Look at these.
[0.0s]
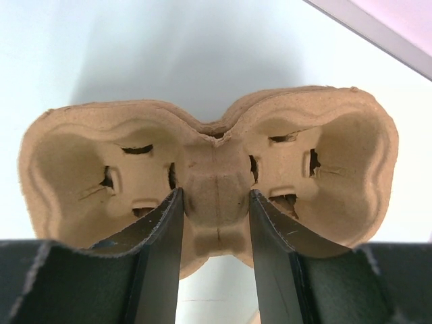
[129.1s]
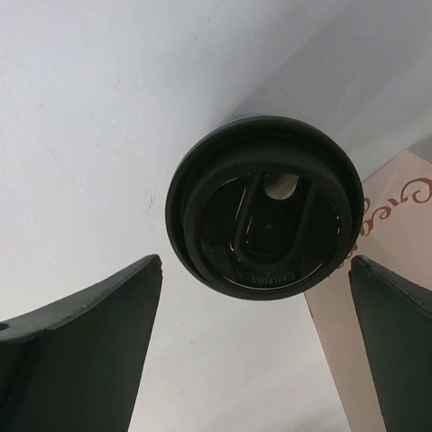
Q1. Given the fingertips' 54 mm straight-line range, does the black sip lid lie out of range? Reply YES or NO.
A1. NO

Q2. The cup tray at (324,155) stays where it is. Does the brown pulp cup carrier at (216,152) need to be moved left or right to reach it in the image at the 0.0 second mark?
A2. Right

